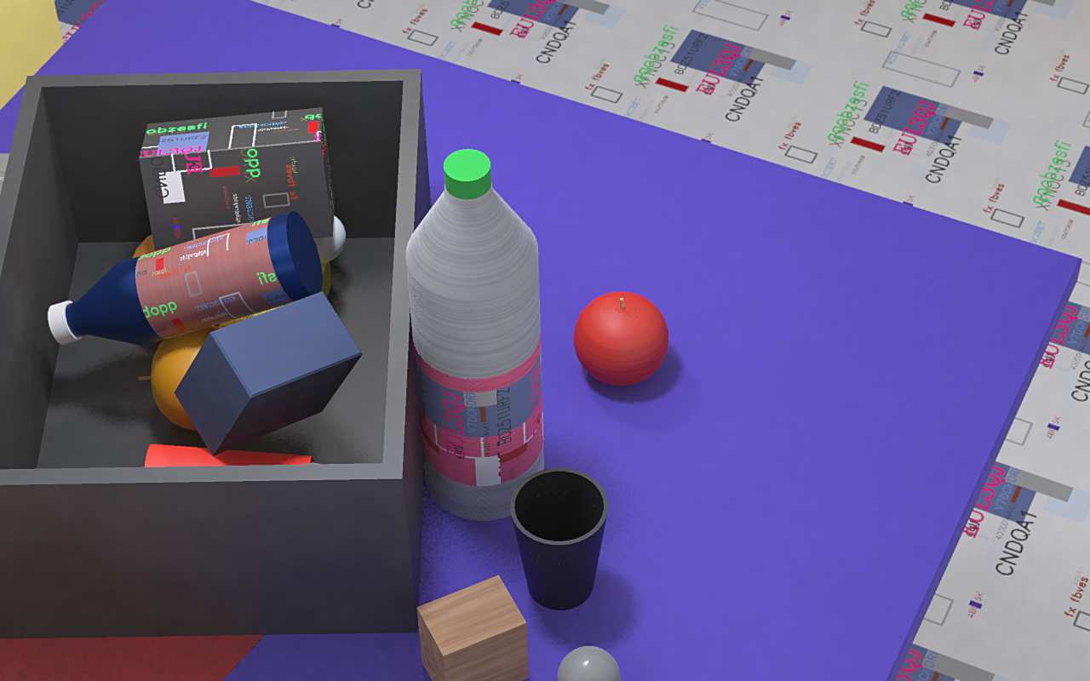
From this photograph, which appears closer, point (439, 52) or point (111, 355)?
point (111, 355)

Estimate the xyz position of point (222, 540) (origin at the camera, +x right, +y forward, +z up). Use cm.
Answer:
(-21.3, 149.1, -13.2)

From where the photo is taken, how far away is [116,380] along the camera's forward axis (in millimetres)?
1730

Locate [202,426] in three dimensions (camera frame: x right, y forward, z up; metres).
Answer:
(-0.242, 1.593, -0.061)

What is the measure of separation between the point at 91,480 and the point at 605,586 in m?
0.374

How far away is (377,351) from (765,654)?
39.9cm

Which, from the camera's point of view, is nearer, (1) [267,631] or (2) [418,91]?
(1) [267,631]

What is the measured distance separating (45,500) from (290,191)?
33.2 centimetres

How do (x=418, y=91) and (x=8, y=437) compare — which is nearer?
(x=8, y=437)

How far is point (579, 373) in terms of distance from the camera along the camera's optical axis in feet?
5.683

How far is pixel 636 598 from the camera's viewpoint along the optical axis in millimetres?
1588

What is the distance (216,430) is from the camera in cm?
157.9

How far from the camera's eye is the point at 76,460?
1.677 m

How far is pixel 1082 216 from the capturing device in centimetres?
310.3

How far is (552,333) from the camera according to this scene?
1.761 meters

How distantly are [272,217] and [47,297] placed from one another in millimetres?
213

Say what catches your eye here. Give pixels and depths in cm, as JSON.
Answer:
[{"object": "cup", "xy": [559, 518], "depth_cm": 158.3}]

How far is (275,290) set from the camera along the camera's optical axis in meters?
1.605
